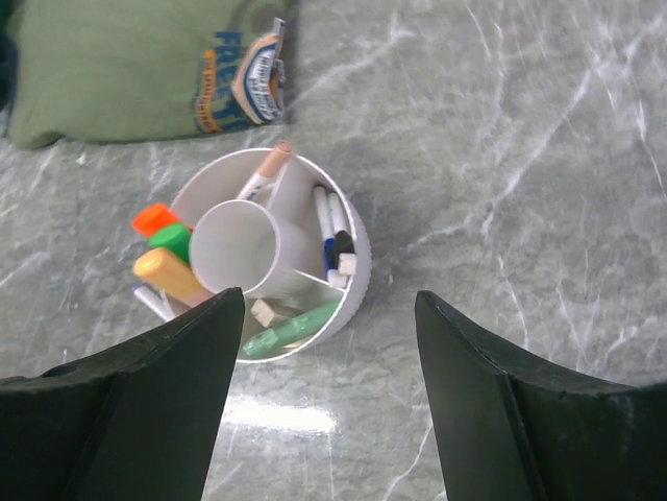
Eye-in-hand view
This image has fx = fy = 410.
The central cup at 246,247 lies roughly 19 cm from the fingertips.
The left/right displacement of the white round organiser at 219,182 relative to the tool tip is 9 cm left.
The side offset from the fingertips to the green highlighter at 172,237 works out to 11 cm left.
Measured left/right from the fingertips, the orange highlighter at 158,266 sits 11 cm left.
